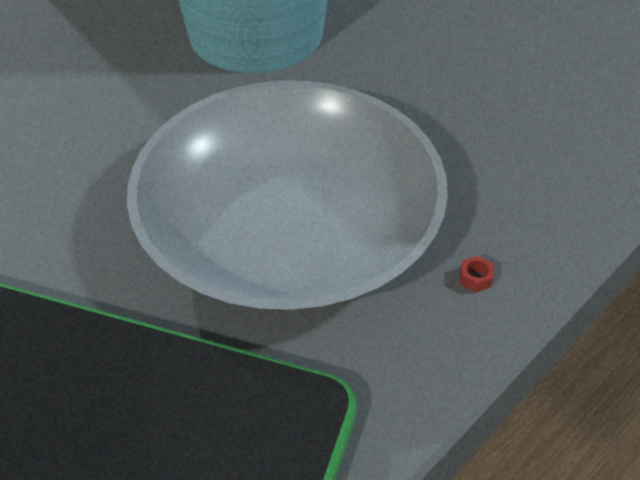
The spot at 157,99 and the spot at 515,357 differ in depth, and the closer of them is the spot at 515,357.
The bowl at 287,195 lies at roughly 294 mm from the camera.
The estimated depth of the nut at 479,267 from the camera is 276 mm.
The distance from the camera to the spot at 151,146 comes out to 288 mm.
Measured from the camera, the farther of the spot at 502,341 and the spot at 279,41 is the spot at 279,41.
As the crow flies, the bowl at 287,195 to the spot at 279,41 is 72 mm.
